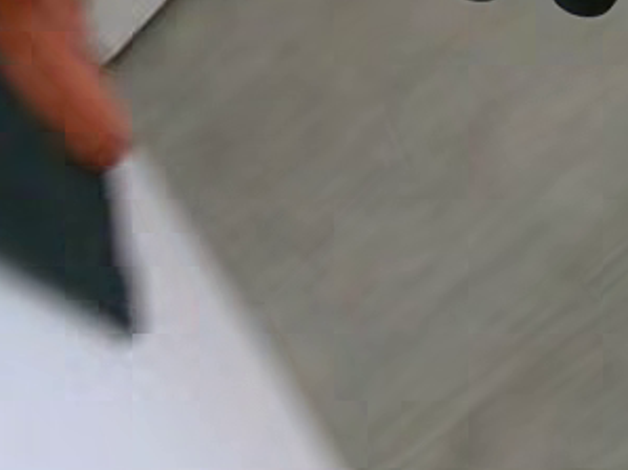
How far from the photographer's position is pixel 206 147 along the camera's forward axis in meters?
0.86

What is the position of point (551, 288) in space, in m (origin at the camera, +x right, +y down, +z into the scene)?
(0.185, 0.042, 0.642)

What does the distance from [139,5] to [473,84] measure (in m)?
0.41

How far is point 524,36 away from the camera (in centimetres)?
72.7

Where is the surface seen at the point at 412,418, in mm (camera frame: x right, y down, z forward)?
(80, 148, 658)

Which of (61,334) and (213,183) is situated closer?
(61,334)

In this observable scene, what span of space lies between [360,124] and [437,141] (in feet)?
0.27

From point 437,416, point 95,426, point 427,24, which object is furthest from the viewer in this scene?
point 427,24

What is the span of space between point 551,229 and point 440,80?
0.18 meters

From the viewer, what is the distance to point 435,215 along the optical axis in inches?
27.93

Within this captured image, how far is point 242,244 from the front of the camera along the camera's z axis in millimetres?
795

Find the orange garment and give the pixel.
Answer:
[49, 47]

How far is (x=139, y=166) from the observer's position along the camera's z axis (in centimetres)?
89.1

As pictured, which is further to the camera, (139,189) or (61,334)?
(139,189)

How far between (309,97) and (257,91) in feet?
0.21

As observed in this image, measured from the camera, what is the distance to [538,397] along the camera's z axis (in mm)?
618

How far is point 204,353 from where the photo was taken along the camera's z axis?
71.6cm

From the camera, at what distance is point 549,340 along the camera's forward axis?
629 millimetres
